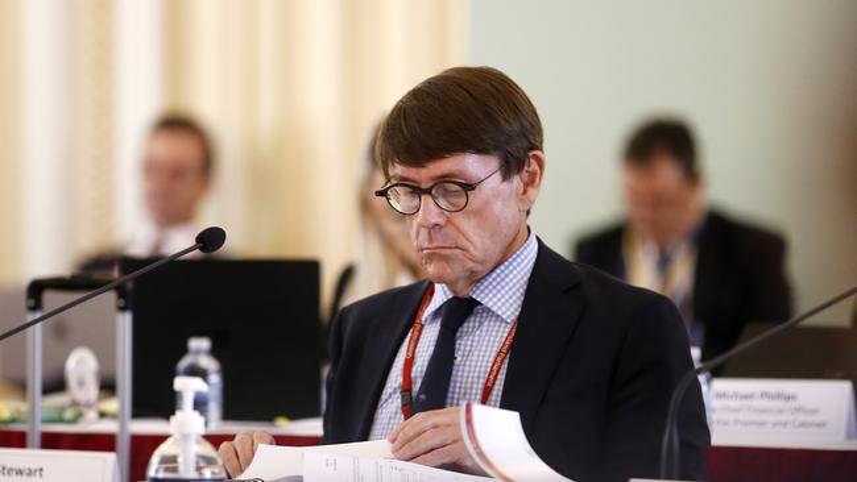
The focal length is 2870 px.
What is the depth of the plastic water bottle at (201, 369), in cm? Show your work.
Opposite edges: (187, 339), (219, 423)
Actual size ≈ 24.7 cm
Size in pixels = sqrt((219 - 187)^2 + (423 - 339)^2) = 90 px
Distance = focal length * actual size / size in pixels = 2870 * 24.7 / 90 = 787.7 cm
